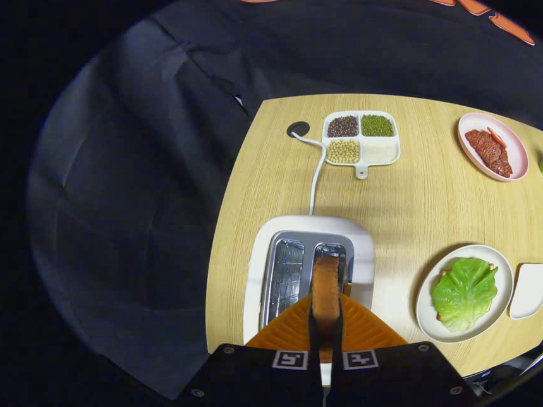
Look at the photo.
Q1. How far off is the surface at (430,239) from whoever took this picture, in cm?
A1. It's roughly 26.8 cm from the lens.

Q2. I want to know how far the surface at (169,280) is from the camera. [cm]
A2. 61.2 cm, roughly.

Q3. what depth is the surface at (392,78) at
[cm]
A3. Somewhere near 43.5 cm.

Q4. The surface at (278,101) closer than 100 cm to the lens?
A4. Yes.

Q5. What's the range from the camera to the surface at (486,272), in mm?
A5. About 177 mm from the camera.

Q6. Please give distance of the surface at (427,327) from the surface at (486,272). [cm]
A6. It comes to 14.8 cm.

